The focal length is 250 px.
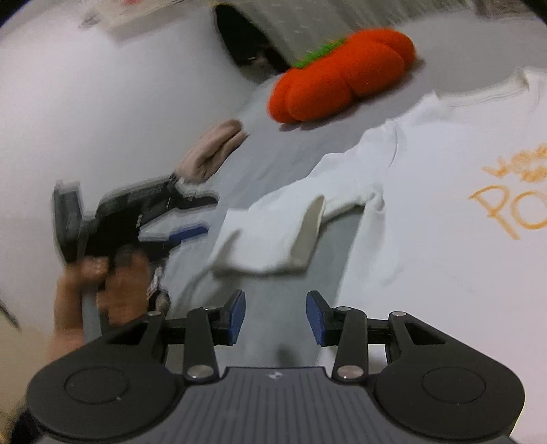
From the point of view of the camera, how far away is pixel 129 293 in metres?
0.210

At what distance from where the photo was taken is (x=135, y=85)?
60.23 inches

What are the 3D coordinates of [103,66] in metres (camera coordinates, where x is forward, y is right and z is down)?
(1.325, -1.350, -1.348)

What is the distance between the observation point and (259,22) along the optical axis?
6.127 feet

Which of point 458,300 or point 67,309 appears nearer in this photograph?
point 458,300

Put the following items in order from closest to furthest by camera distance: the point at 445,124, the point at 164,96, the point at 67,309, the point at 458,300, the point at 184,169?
1. the point at 458,300
2. the point at 67,309
3. the point at 445,124
4. the point at 184,169
5. the point at 164,96

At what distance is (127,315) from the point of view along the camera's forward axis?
198 millimetres

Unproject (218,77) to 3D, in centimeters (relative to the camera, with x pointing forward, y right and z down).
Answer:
(206.1, -53.5, -153.7)

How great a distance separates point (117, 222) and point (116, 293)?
68 mm

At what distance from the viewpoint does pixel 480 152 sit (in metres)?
0.168

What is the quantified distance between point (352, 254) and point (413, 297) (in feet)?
0.214

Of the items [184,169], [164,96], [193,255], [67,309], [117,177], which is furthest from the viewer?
[164,96]

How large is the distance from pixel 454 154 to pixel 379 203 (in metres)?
0.094

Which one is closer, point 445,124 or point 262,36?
point 445,124

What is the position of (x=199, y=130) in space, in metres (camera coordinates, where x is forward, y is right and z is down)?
(1.936, -0.627, -0.885)

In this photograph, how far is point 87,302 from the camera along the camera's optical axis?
185 mm

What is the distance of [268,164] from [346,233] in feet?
0.955

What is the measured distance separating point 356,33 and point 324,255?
54.5 cm

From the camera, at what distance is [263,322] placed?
0.219 meters

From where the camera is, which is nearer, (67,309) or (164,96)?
(67,309)

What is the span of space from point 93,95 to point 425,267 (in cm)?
213.6

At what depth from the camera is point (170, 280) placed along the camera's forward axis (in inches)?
16.21

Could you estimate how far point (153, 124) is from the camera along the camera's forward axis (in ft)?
5.440
